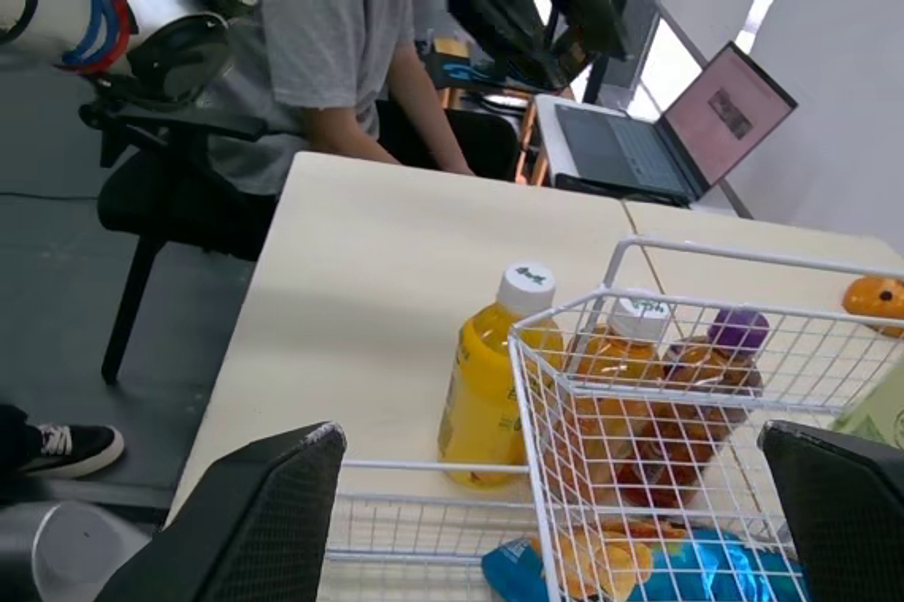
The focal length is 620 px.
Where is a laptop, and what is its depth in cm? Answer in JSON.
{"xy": [674, 159], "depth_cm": 118.4}
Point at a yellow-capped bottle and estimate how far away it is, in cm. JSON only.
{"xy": [481, 423], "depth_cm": 35.7}
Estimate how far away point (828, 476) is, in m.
0.080
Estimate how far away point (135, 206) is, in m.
1.029
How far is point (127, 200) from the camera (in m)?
1.036
